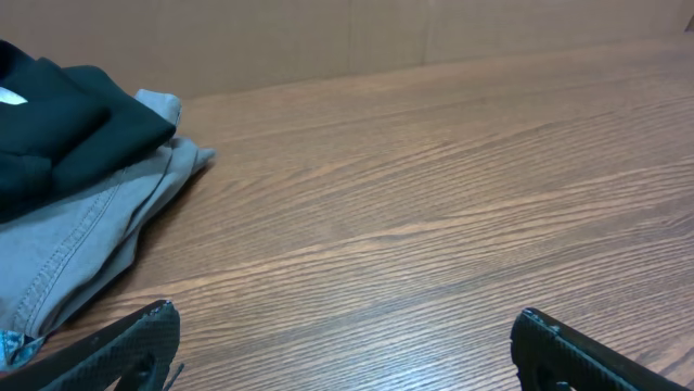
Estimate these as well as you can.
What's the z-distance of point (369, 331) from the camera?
25.3 cm, roughly.
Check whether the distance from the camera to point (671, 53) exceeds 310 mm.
Yes.
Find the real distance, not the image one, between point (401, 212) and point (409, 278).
Best guess: 8.0 cm.
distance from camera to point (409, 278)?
28.8 cm, roughly.
